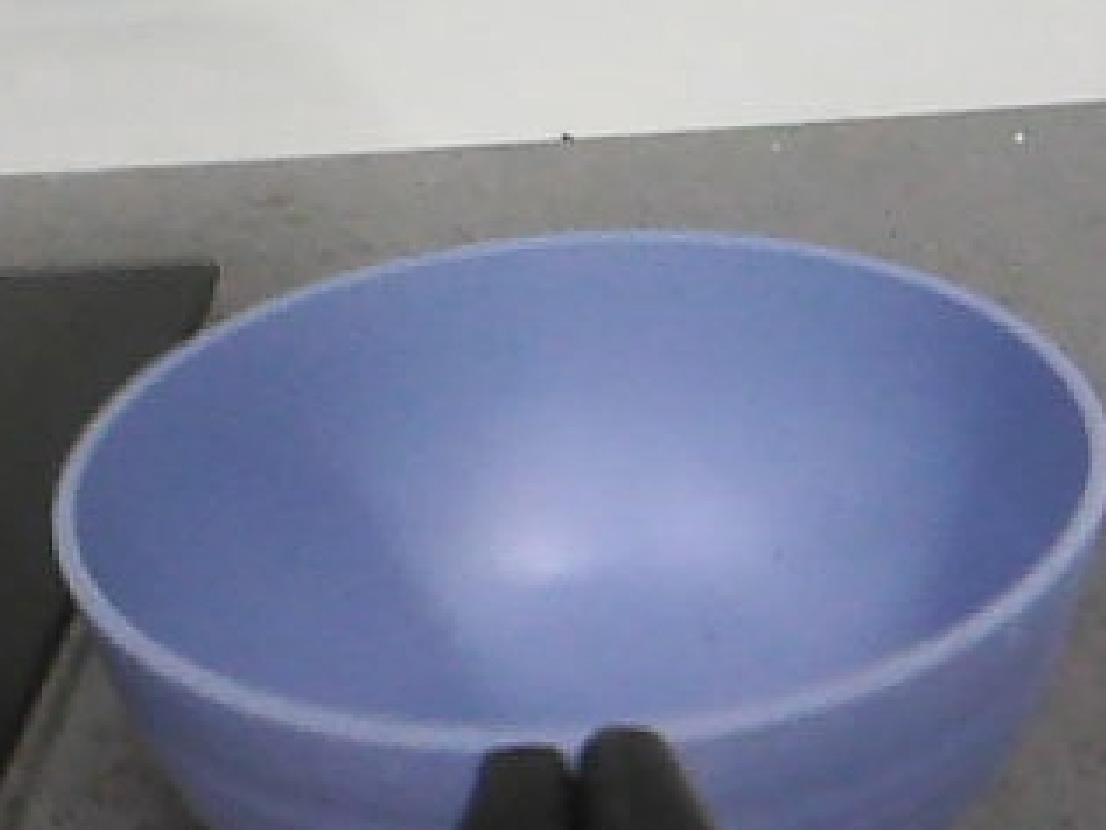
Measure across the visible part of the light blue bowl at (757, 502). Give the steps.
Actual size ≈ 12.4 cm
Edge pixels: (72, 590), (1080, 573)
Apparent size = √((1080 - 72)² + (590 - 573)²) = 1008 px
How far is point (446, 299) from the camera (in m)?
0.314
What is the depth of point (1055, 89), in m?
0.591
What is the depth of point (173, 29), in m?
0.564
